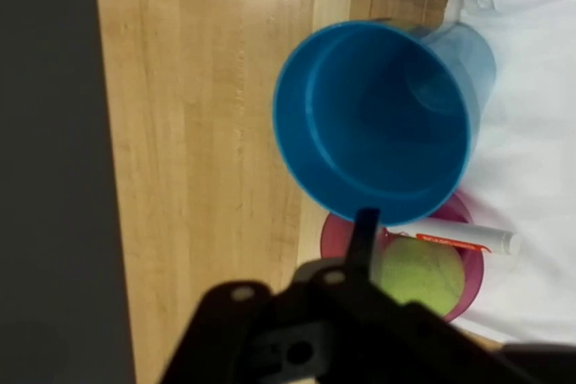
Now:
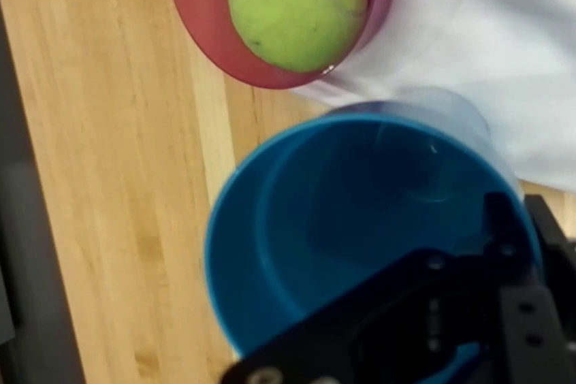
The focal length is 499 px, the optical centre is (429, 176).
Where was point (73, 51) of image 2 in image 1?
[184, 156]
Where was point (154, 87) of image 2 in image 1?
[263, 205]
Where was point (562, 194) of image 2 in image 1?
hidden
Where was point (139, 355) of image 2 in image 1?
hidden
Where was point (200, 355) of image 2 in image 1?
out of view
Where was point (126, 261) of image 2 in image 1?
hidden
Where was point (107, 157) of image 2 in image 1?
[200, 239]
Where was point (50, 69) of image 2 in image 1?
[154, 161]
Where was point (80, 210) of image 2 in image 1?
[161, 267]
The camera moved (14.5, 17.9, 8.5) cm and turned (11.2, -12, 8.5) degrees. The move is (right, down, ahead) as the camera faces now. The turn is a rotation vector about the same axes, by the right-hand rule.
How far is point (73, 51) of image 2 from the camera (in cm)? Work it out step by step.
Same point in image 1: (184, 156)
Lens distortion: small
With the camera's turn undone = (184, 156) rotated by (-11.2, 12, -8.5) degrees = (307, 279)
Shift in x = 307 − 73 = 234 px
Pixels from centre = 307 − 429 = -122 px
Depth = (focal length × move right − pixels from centre × move ahead) / shift = (499 × 14.5 − (-122) × 8.5) / 234 = (7235.5 − (-1037)) / 234 = 8272.5 / 234 = 35.4 cm
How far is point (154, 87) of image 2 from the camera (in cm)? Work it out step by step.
Same point in image 1: (263, 205)
Lens distortion: small
With the camera's turn undone = (263, 205) rotated by (-11.2, 12, -8.5) degrees = (382, 318)
Shift in y = 318 − 87 = 231 px
Pixels from centre = 318 − 176 = 142 px
Depth = (focal length × move down − pixels from centre × move ahead) / shift = (499 × 17.9 − 142 × 8.5) / 231 = (8932.1 − 1207) / 231 = 7725.1 / 231 = 33.4 cm
